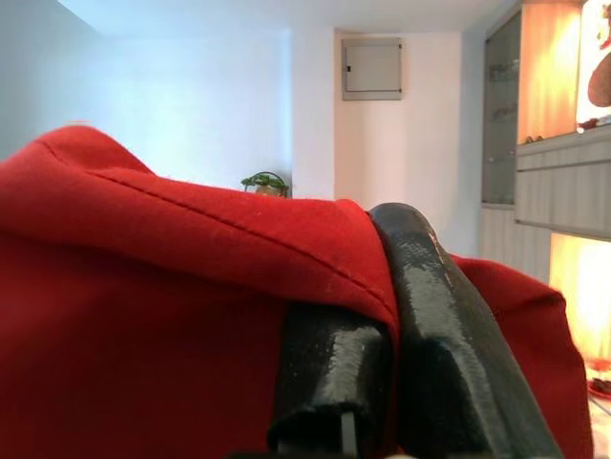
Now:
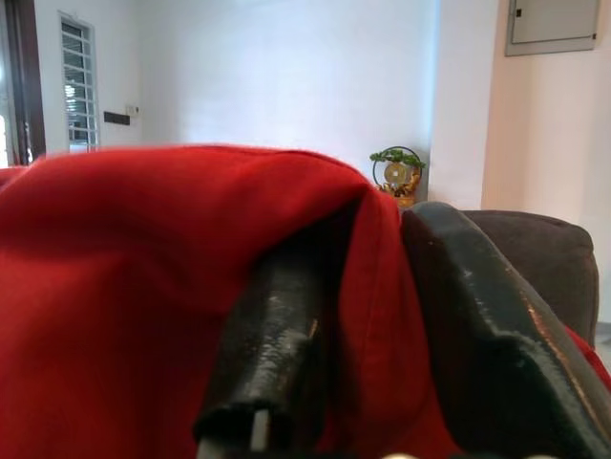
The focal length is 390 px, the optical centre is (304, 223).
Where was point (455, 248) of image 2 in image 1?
on the gripper
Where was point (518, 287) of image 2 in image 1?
on the gripper
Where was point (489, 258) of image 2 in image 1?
on the gripper
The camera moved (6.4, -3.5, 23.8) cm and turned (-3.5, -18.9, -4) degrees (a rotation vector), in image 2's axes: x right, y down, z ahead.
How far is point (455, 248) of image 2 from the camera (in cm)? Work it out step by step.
Same point in image 1: it moves with the camera, so can't triangulate
Depth ≈ 6.6 cm
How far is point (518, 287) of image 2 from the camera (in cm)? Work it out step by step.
Same point in image 1: it moves with the camera, so can't triangulate
Depth ≈ 6.0 cm
